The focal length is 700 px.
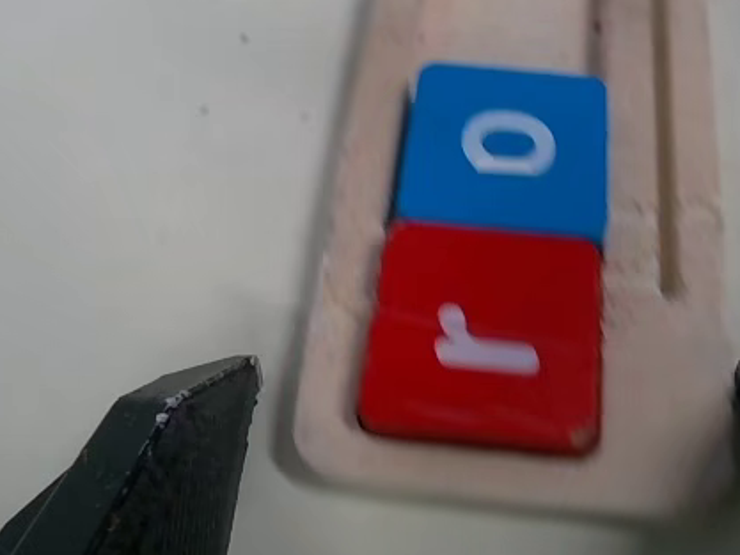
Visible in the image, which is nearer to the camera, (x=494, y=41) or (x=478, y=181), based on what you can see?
(x=478, y=181)

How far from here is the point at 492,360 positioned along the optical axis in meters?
0.093

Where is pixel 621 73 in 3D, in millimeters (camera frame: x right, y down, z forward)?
(44, -36, 121)

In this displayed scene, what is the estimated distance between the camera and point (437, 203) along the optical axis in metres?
0.105

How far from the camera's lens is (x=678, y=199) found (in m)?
0.107

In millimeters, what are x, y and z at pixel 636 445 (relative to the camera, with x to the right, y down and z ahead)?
(36, 23, 90)

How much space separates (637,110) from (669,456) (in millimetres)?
59

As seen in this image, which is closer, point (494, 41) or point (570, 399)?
point (570, 399)

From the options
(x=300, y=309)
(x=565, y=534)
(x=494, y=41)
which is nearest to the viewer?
(x=565, y=534)

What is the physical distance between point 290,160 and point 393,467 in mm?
55

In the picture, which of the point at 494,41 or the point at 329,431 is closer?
the point at 329,431

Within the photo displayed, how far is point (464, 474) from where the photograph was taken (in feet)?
0.297

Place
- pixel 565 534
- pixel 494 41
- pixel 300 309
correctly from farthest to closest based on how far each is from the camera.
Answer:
pixel 494 41 > pixel 300 309 > pixel 565 534

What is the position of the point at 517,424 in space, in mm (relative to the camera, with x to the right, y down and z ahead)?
(19, 19, 89)

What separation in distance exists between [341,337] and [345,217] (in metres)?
0.021

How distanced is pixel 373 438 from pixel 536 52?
7.7 centimetres

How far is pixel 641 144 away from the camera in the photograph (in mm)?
113

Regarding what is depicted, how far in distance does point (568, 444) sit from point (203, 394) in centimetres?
4.6

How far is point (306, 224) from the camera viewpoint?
11.4cm

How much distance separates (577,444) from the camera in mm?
88

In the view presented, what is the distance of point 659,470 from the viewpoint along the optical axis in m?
0.089

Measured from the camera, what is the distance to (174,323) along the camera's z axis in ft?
0.352

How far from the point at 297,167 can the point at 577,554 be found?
7.4 centimetres
